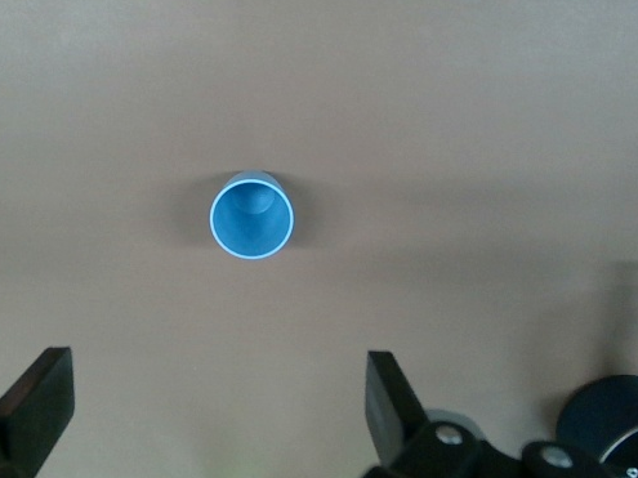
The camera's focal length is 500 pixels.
what's the side-to-side gap from the fingers to the cup located at (x=251, y=214)
Use centimetres. Roughly is fine. right: 1 centimeter
After going 80 centimeters forward, am I still short of the cup located at (x=251, y=214)? nope
